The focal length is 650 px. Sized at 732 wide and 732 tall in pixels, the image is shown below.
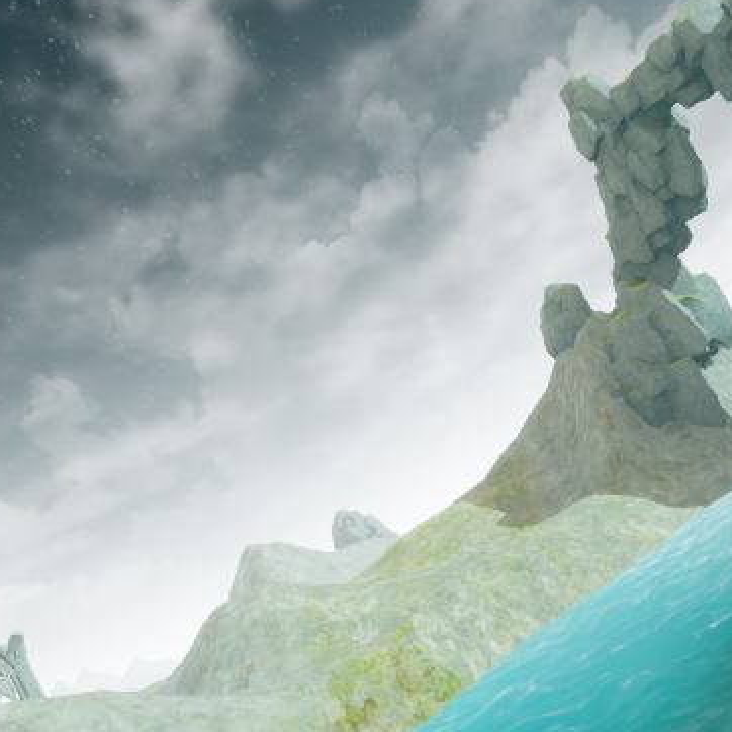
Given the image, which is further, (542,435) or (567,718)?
(542,435)

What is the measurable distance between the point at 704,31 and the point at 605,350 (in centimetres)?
2035

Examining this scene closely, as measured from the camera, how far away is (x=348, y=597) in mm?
32829

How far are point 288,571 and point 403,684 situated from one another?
54303 millimetres

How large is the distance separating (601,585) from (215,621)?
66.7 ft

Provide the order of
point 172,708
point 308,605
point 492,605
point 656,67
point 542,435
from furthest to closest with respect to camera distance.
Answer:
point 542,435 → point 656,67 → point 308,605 → point 492,605 → point 172,708

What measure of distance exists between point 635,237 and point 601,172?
5.54 metres

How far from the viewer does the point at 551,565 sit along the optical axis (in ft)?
101

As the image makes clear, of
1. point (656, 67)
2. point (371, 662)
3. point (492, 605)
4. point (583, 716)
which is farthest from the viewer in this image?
point (656, 67)

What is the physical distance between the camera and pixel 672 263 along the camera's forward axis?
46.8 meters

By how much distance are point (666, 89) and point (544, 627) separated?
36.4 m

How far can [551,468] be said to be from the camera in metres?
47.1

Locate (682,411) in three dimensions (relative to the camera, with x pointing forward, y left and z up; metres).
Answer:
(40.73, -21.26, -3.09)

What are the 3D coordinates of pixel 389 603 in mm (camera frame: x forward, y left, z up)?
(31505, -1239, -12113)

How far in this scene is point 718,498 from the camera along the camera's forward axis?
34232 millimetres

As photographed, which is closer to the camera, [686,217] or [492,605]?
[492,605]

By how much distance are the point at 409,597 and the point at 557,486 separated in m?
18.0

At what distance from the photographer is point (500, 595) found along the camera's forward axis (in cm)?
2955

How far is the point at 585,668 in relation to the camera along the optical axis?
80.9ft

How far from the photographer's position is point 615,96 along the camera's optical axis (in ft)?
153

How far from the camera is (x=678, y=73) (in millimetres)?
42841

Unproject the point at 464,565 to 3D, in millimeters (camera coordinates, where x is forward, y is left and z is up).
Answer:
(32767, -5252, -10651)

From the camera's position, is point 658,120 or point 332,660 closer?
point 332,660
